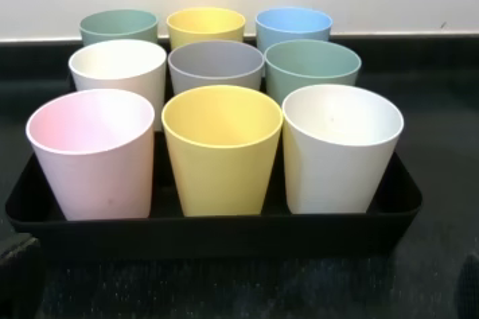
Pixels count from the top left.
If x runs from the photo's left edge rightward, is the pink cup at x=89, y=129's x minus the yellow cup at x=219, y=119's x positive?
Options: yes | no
no
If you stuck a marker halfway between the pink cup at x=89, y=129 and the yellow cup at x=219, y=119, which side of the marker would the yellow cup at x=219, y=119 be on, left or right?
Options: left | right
right
